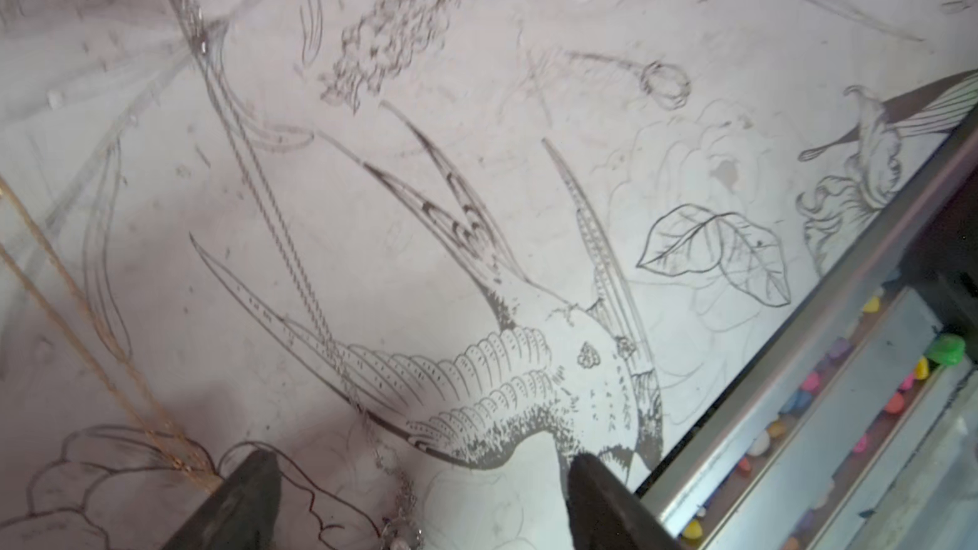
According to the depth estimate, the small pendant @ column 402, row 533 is 0.13m from the camera.
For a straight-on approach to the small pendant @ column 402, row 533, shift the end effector 0.01m left and 0.05m down.
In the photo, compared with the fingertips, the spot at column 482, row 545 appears lower.
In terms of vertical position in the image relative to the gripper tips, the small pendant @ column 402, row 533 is further down.
